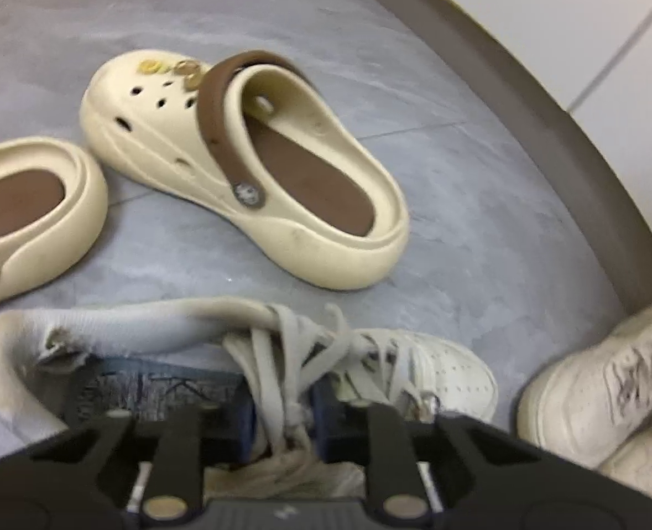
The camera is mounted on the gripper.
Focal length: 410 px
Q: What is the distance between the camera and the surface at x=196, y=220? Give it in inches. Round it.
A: 11 in.
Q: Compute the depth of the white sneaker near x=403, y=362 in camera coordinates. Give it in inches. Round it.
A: It's about 8 in away.
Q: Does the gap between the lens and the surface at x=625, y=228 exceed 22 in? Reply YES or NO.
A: NO
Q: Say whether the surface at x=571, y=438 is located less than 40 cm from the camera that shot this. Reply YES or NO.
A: YES
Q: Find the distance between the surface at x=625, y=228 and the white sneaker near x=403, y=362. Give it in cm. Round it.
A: 38 cm or so.
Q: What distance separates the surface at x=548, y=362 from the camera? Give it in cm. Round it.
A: The depth is 32 cm.
